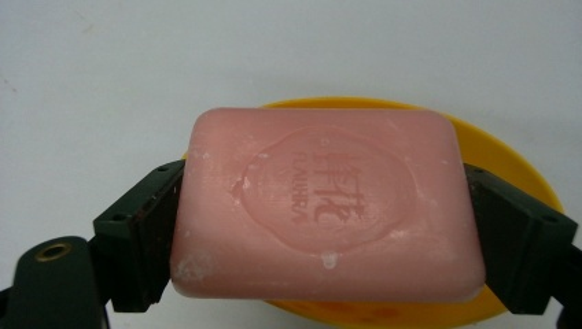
Operator: Which is further into the scene, point column 563, row 108 or the yellow soap dish @ column 508, row 170?
Robot: point column 563, row 108
Operator: what depth is point column 323, row 150 at
Use cm. Just the number.
Robot: 7.8
Operator: From the camera, how far is point column 107, row 98 (cm)? Just the number.
Robot: 20.3
Operator: How far does point column 435, row 104 lie from the point of view of this shot (cm)? Just the number.
Robot: 16.4
